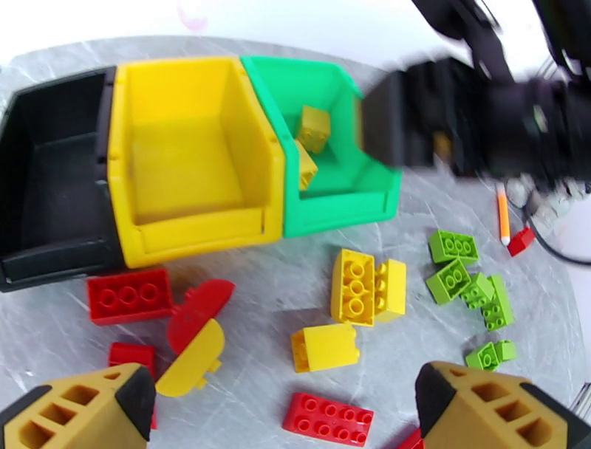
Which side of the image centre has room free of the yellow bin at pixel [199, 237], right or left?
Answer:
right
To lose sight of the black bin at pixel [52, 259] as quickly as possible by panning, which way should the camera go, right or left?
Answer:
right
